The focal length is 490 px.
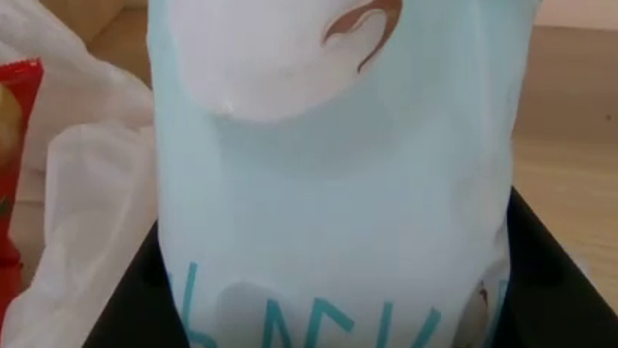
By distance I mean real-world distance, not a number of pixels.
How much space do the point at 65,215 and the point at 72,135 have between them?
0.153 ft

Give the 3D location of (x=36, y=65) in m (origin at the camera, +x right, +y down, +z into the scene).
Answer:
(-0.154, -0.062, 0.273)

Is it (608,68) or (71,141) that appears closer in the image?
(71,141)

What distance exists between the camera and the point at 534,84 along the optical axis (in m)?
0.385

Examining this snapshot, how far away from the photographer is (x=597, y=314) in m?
0.077

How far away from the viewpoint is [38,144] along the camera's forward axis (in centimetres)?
27.2

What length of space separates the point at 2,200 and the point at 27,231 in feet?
0.081

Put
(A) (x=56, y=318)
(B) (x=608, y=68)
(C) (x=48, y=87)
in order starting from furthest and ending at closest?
1. (B) (x=608, y=68)
2. (C) (x=48, y=87)
3. (A) (x=56, y=318)

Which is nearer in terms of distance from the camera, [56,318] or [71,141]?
[56,318]

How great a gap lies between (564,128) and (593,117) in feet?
0.088

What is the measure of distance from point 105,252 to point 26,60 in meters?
0.168

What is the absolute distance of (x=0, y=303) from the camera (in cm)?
23.1

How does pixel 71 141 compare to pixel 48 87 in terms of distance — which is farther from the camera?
pixel 48 87

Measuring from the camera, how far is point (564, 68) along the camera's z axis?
39.8 centimetres

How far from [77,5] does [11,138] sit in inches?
8.99

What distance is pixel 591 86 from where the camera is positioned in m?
0.383

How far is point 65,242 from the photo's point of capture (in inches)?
6.97

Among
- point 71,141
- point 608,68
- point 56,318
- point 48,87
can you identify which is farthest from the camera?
point 608,68

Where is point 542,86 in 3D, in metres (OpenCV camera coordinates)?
(0.182, -0.069, 0.384)

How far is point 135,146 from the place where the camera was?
0.683ft

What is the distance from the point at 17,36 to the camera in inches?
11.16

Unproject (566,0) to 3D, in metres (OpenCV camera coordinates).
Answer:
(0.211, -0.142, 0.399)

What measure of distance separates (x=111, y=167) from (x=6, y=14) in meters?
0.153
